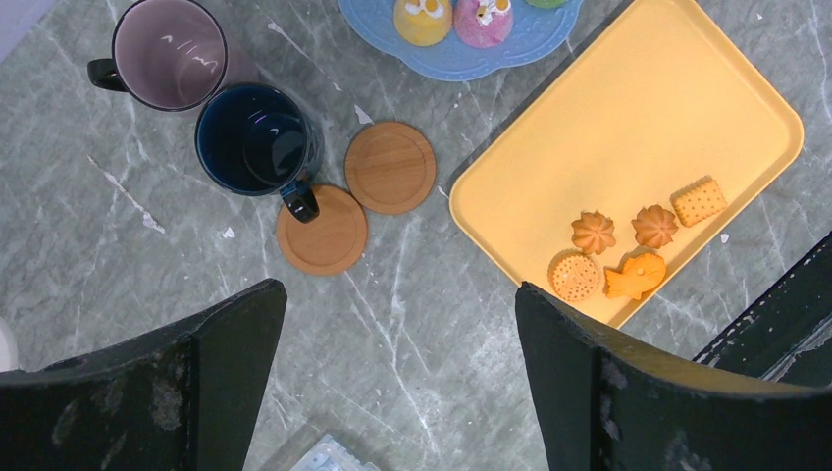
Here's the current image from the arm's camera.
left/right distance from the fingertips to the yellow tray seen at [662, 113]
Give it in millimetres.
right: 249 mm

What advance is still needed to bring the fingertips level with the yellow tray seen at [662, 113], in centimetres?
28.0 cm

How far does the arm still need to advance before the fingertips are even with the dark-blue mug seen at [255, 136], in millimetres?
253 mm

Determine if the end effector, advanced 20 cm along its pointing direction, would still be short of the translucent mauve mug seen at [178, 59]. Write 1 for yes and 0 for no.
1

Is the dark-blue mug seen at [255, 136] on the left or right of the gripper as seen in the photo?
left

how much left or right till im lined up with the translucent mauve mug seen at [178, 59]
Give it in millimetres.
left: 217 mm

